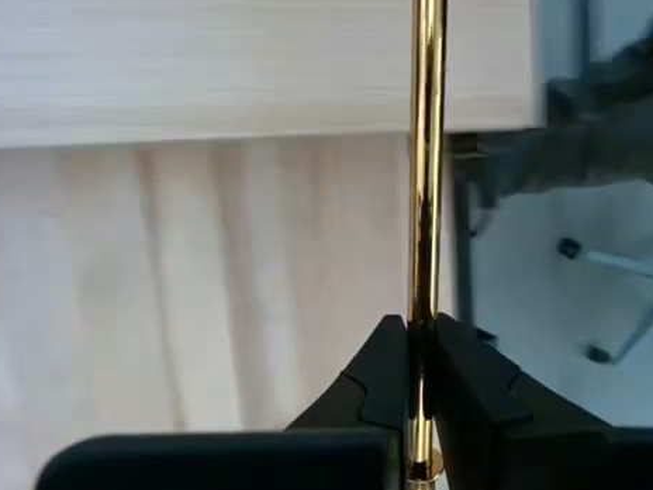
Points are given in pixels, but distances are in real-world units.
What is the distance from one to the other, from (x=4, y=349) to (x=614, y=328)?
64.67 inches

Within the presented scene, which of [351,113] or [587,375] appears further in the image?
[587,375]

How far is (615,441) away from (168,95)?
0.616 ft

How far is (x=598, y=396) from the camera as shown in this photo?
1459 millimetres

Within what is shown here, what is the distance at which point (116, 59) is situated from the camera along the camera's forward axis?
179mm

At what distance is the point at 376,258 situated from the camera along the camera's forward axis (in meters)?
0.37

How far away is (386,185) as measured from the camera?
36.1 cm

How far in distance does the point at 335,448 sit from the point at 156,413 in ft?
1.14

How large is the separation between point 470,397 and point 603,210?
5.175 feet

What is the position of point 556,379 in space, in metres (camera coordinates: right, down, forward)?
(0.751, 0.439, 1.413)

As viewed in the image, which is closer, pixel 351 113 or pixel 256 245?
pixel 351 113

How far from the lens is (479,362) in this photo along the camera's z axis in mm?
76

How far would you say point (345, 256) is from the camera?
36.0cm

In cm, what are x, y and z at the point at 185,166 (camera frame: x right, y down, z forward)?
(-9.8, -5.4, 32.8)

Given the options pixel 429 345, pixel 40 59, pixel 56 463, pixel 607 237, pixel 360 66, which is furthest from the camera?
pixel 607 237

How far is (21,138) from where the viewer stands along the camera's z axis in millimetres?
175

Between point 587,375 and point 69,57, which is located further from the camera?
point 587,375

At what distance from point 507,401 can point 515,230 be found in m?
1.37

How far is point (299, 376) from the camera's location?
1.185 feet

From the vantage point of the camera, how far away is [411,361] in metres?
0.09

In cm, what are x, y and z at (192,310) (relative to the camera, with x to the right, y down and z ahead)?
(-9.6, 4.7, 33.9)

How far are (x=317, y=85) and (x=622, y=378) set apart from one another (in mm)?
1723

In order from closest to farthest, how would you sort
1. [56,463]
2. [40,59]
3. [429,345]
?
[56,463], [429,345], [40,59]
